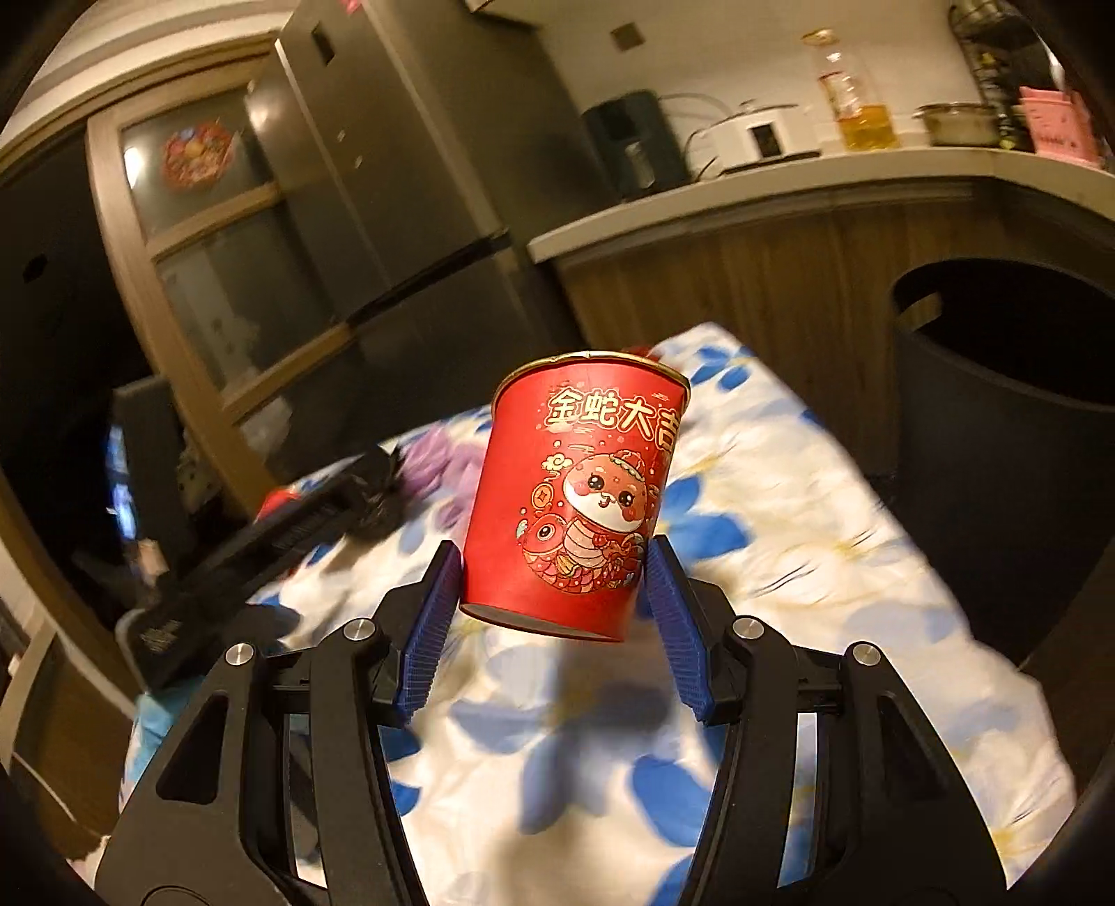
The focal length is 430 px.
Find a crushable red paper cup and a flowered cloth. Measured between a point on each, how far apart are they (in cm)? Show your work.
Crushable red paper cup: pixel (582, 442), depth ~ 11.9 cm
Flowered cloth: pixel (555, 772), depth ~ 13.6 cm
Offset in the image plane ~ 13.6 cm
Depth offset = 13.6 - 11.9 = 1.7 cm
Total distance = sqrt(offset in the image plane**2 + depth offset**2) = sqrt(13.6**2 + 1.7**2) = 13.7 cm
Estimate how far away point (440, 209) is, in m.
0.785
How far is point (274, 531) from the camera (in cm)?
13.2
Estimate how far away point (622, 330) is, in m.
0.923
